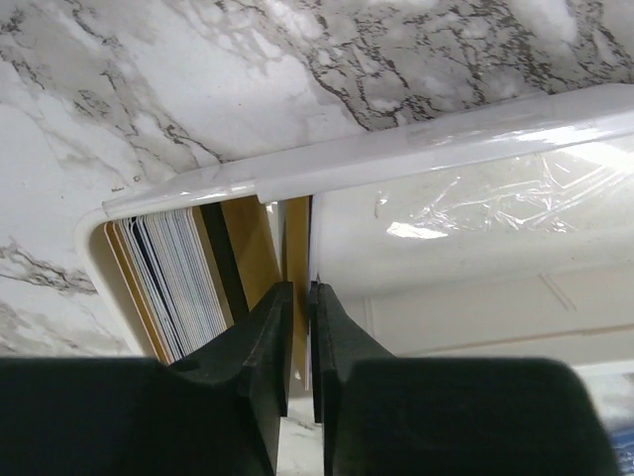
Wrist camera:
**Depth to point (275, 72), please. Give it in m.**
around 0.160 metres

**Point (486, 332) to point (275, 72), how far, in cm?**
around 14.1 centimetres

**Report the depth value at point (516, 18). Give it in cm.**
around 14.6 centimetres

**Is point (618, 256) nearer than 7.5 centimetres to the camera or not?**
nope

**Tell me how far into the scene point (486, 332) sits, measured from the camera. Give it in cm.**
around 16.6 centimetres

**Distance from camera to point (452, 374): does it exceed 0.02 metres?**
yep

